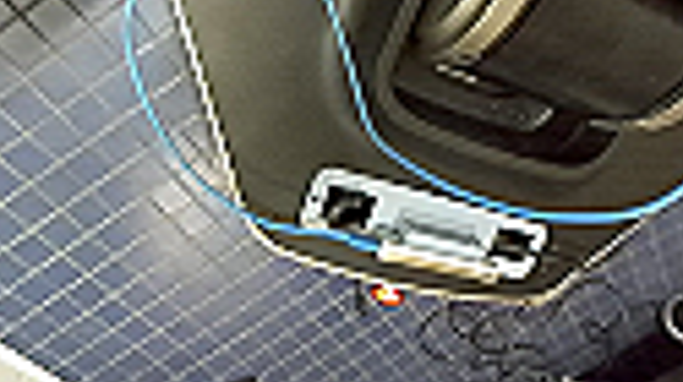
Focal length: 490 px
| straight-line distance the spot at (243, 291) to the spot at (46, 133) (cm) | 37.5 |
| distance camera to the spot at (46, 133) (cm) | 62.8 |
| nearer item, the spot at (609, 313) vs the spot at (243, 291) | spot at (243, 291) |
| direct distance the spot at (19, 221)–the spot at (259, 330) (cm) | 41.2 |
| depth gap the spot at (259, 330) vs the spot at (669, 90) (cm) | 53.4 |
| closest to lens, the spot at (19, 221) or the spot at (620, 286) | spot at (19, 221) |
